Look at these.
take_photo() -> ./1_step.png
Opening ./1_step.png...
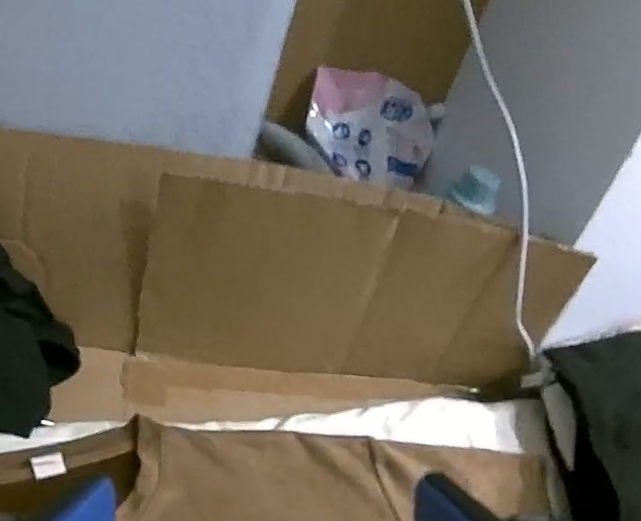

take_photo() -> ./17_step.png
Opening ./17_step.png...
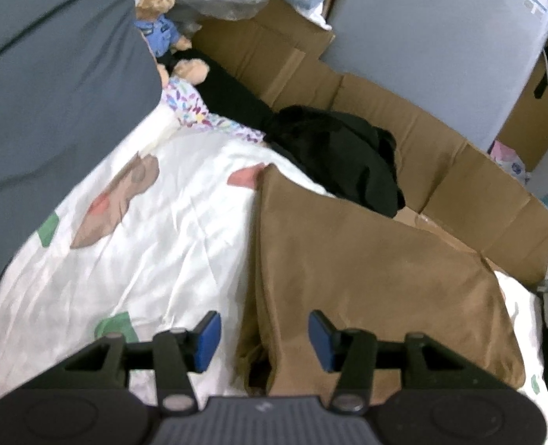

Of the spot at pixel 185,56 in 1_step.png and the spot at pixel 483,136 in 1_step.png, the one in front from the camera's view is the spot at pixel 185,56 in 1_step.png.
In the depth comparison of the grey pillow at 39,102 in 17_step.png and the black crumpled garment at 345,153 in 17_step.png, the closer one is the grey pillow.
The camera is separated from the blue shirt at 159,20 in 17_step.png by 17 in.
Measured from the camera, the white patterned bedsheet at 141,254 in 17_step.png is 13 in away.
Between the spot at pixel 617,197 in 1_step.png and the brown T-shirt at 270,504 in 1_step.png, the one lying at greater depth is the spot at pixel 617,197 in 1_step.png.
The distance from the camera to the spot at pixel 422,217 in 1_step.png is 22 in.
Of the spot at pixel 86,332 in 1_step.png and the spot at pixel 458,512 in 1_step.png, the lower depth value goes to the spot at pixel 458,512 in 1_step.png.
